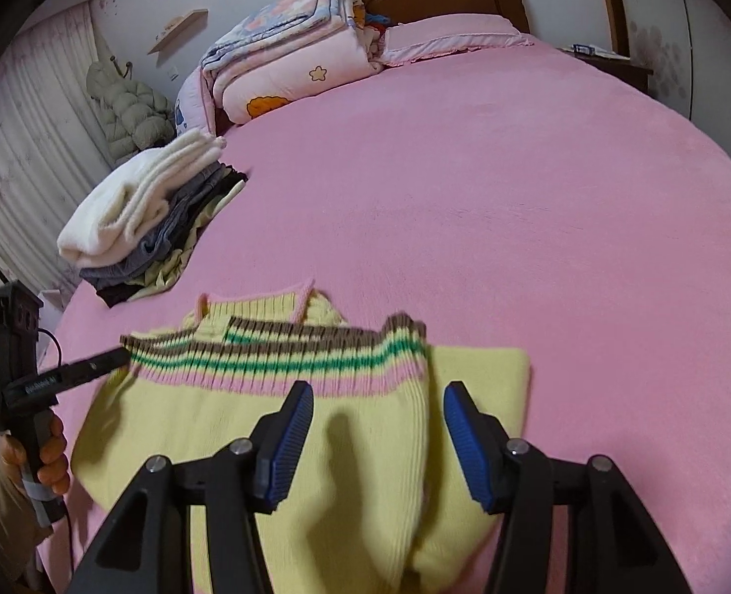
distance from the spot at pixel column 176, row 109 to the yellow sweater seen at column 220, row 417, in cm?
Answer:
144.2
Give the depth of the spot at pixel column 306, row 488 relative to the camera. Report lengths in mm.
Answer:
134
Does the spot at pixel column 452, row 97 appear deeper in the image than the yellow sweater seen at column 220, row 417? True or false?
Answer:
True
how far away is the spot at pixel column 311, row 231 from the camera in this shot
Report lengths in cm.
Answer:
30.1
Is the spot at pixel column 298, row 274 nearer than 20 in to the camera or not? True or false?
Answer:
True
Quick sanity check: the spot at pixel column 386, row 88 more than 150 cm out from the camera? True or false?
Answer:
False
